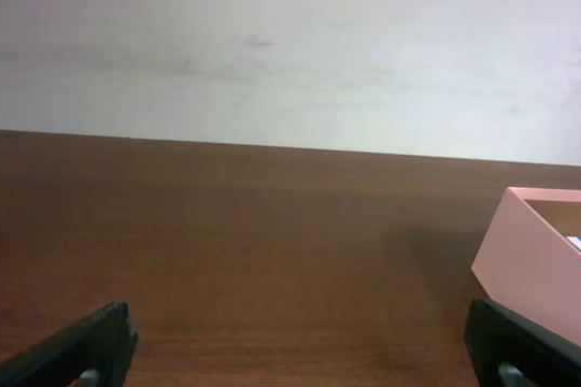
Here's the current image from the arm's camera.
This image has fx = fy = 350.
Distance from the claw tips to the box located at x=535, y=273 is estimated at 28 cm.
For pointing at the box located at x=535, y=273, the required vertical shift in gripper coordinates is down.
